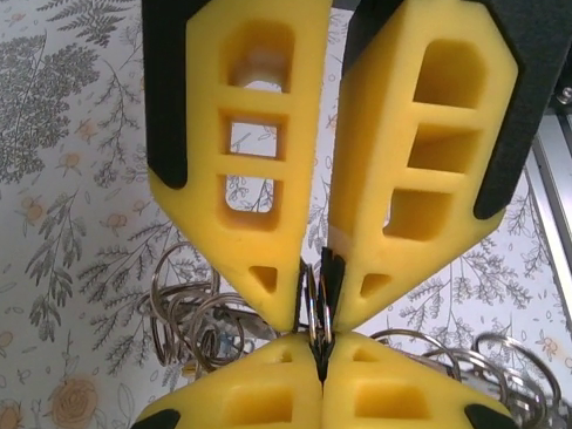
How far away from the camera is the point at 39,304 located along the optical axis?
1.035 feet

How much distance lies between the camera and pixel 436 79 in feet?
0.252

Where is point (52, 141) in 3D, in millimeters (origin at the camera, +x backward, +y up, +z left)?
(-371, 59, 186)

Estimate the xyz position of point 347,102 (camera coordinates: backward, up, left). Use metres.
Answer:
(-0.099, 0.025, -0.014)

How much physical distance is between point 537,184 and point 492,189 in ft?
1.000

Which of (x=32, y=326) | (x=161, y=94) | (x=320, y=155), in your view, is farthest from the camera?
(x=320, y=155)

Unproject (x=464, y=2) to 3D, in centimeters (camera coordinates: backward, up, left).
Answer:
(-6.3, 3.1, -2.6)

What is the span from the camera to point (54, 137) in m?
0.372

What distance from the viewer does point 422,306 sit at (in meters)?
0.301

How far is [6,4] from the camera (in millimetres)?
442

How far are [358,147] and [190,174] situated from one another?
3.0 cm

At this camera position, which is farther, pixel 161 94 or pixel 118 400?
pixel 118 400

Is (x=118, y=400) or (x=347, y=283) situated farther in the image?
(x=118, y=400)

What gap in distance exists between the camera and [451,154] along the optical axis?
76 mm

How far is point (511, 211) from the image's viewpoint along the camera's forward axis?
0.326m

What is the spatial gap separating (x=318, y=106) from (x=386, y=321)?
252 mm

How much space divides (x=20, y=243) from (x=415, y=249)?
331mm

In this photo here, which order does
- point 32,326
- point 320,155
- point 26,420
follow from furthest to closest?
point 320,155 → point 32,326 → point 26,420

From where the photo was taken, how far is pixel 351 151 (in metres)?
0.088

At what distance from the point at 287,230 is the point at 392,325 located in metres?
0.240

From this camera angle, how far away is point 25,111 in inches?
15.15

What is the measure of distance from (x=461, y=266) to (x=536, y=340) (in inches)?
2.55

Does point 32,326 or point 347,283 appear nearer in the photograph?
point 347,283
